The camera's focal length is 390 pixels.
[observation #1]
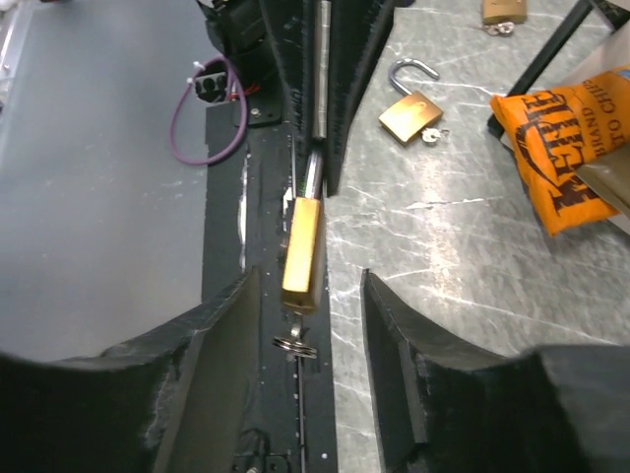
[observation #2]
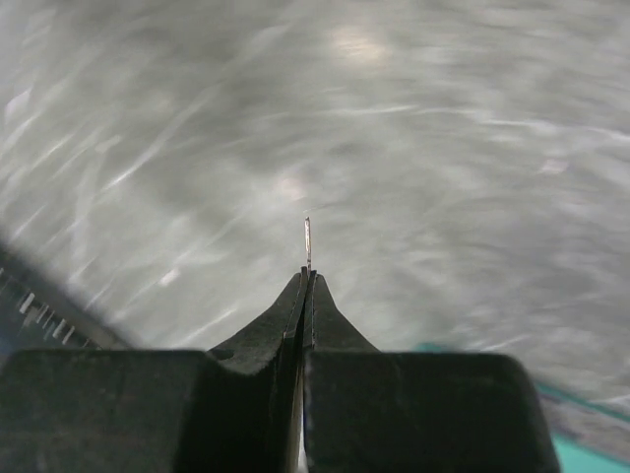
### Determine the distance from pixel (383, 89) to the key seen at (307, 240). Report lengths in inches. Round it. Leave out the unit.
4

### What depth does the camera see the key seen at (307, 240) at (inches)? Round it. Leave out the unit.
10

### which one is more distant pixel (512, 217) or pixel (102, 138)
pixel (102, 138)

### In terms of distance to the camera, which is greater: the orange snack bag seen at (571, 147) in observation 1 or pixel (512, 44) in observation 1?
pixel (512, 44) in observation 1

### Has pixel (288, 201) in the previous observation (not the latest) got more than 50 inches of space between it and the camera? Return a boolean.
false

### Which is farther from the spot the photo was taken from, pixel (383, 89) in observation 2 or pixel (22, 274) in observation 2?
pixel (22, 274) in observation 2

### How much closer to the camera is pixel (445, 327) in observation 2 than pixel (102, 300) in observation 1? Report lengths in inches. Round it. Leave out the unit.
10

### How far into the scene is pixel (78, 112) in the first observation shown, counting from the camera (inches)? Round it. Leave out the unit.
24

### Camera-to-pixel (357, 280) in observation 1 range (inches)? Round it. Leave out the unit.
18

